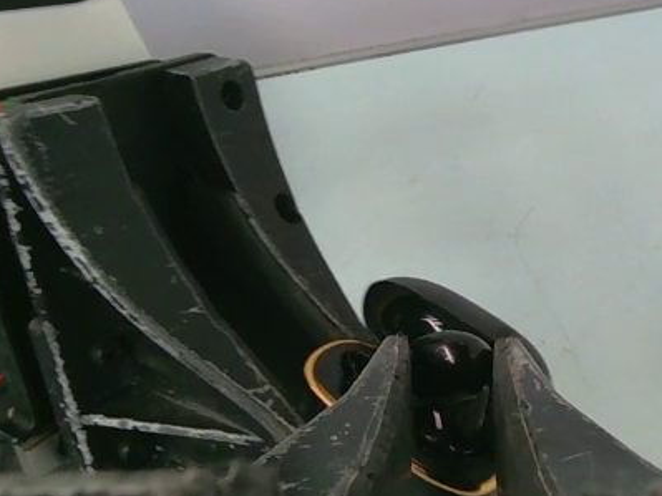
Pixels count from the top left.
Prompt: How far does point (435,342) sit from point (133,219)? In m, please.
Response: 0.074 m.

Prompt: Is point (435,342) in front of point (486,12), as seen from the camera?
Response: Yes.

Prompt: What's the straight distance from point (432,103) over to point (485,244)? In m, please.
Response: 0.177 m.

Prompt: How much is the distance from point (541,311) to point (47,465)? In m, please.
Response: 0.409 m.

